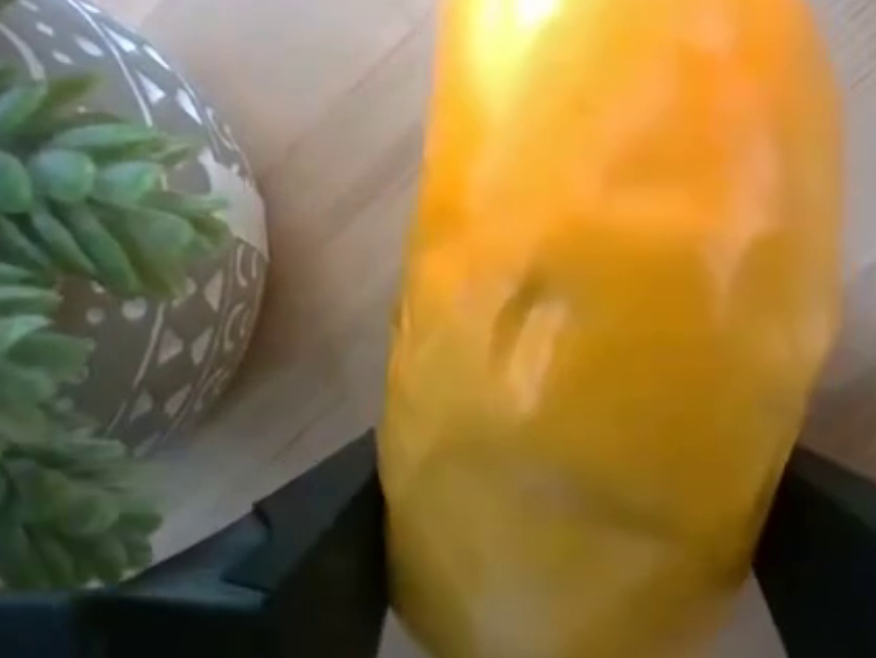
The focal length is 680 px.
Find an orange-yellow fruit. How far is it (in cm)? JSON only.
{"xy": [602, 338], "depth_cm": 7.1}
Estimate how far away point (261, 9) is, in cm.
13.8
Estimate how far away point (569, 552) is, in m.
0.079
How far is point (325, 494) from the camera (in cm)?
7.8
